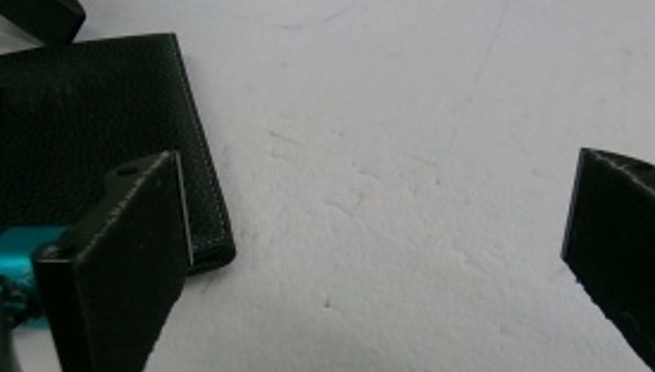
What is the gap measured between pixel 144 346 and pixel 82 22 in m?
0.183

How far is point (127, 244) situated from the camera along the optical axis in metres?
0.081

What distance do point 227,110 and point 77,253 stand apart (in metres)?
0.144

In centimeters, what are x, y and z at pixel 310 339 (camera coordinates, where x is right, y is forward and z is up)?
(-0.5, 14.7, -4.4)

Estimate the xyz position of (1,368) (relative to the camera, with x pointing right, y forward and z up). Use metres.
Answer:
(-0.034, 0.053, -0.019)

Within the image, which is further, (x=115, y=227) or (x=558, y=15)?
(x=558, y=15)

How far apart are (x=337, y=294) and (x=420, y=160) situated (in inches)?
2.53

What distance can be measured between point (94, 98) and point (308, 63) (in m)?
0.089

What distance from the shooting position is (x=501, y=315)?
15.3cm

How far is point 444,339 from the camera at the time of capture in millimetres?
148

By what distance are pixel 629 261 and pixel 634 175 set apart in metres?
0.015

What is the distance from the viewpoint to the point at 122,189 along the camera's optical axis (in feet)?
0.283

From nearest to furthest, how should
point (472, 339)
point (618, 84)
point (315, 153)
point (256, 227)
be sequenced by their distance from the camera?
point (472, 339) → point (256, 227) → point (315, 153) → point (618, 84)

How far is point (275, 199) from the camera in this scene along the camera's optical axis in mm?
179

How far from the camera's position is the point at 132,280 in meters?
0.081

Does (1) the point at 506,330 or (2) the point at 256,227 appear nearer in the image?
(1) the point at 506,330

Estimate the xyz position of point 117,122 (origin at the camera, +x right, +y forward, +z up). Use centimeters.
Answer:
(-7.2, 18.1, 2.2)

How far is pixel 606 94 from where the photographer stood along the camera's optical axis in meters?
0.222

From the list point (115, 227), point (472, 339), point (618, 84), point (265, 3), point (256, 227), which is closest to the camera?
point (115, 227)

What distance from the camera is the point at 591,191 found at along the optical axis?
97 mm

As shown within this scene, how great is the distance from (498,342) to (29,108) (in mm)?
174

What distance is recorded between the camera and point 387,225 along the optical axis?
0.570 ft

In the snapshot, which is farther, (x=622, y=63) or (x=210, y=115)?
(x=622, y=63)
